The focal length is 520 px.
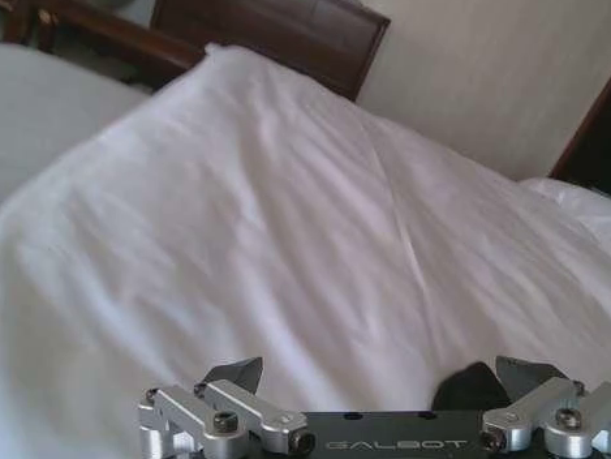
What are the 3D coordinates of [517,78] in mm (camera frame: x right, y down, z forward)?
(1420, -1006, 3343)

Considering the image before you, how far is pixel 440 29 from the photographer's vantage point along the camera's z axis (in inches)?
127.21

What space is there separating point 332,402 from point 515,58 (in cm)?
346.8

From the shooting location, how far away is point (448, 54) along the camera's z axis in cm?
328.9

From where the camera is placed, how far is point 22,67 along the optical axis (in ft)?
3.95

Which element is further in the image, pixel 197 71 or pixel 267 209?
pixel 197 71

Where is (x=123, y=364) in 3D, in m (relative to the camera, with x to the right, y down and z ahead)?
(-0.105, 0.079, 0.305)

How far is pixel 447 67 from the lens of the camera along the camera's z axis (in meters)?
3.32

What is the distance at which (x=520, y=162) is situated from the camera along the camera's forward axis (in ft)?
11.72

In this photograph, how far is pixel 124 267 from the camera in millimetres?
389

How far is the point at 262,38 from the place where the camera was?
281.1 cm

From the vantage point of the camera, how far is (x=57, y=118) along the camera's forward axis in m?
1.03

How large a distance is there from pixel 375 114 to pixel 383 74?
0.26m

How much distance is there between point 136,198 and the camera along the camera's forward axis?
0.49 meters

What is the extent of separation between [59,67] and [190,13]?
1.62 meters

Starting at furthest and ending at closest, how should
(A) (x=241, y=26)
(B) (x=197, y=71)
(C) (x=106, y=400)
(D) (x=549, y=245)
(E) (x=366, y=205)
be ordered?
(A) (x=241, y=26)
(B) (x=197, y=71)
(D) (x=549, y=245)
(E) (x=366, y=205)
(C) (x=106, y=400)

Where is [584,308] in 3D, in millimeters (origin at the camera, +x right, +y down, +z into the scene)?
(416, 118, 725)

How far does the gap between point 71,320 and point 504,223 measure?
2.698 ft

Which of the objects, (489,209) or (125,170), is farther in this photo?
(489,209)

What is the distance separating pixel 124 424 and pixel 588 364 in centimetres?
51.4

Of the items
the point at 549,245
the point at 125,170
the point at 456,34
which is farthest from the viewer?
the point at 456,34

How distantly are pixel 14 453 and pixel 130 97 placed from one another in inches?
47.12
